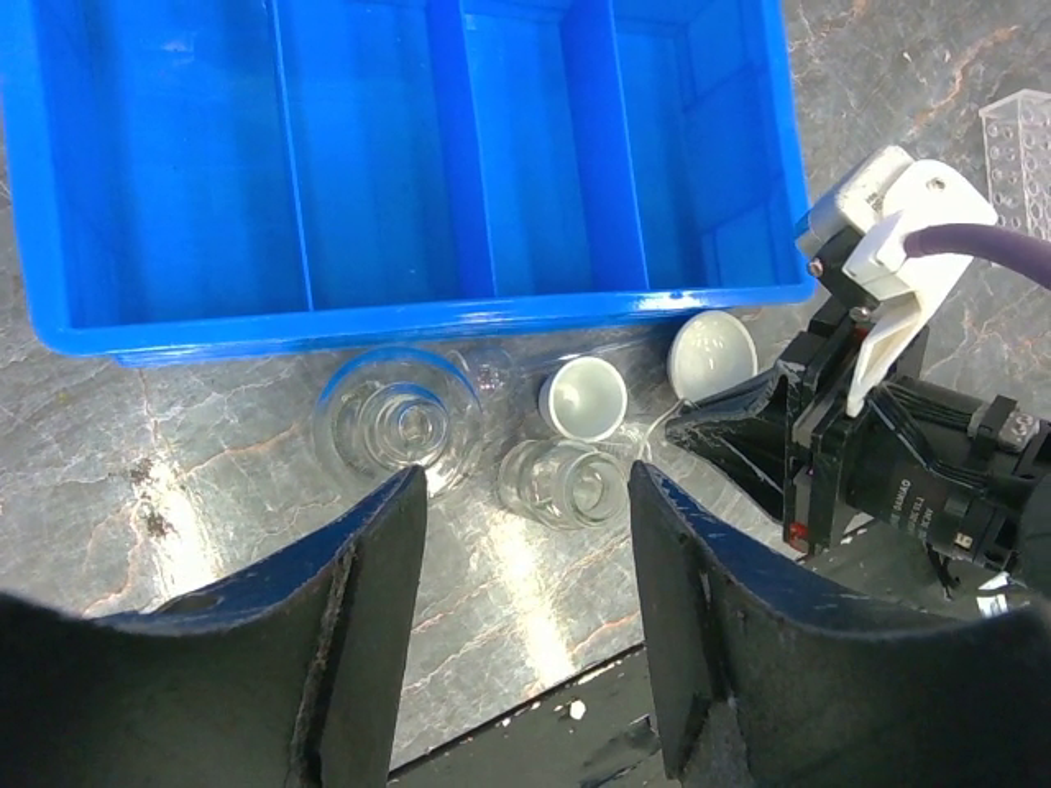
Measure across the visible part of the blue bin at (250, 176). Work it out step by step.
Real size: about 34.7 cm
Edges: (12, 182), (802, 182)
Apparent size = 802 - 12 = 790 px
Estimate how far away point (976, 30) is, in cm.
53.3
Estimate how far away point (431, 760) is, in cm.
33.6
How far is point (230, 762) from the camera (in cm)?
6.0
